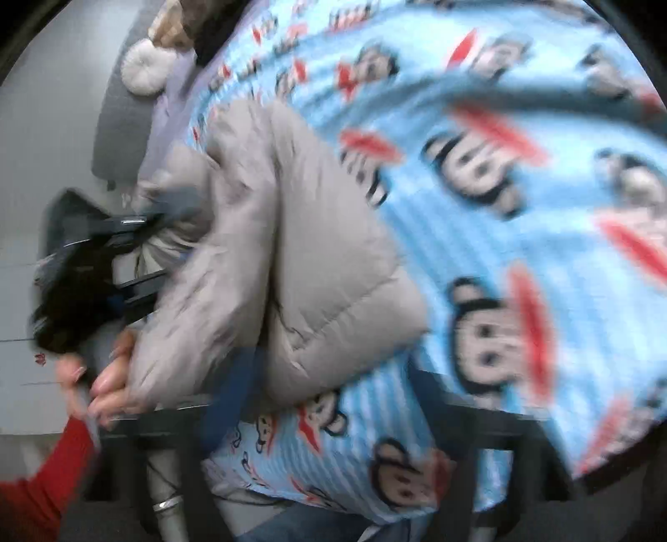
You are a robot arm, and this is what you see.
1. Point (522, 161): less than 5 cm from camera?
no
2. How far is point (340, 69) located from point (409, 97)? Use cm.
9.6
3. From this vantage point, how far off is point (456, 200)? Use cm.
14.0
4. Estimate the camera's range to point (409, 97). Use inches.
5.8
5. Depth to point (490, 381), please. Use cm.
11.8
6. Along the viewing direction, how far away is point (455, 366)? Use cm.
13.4
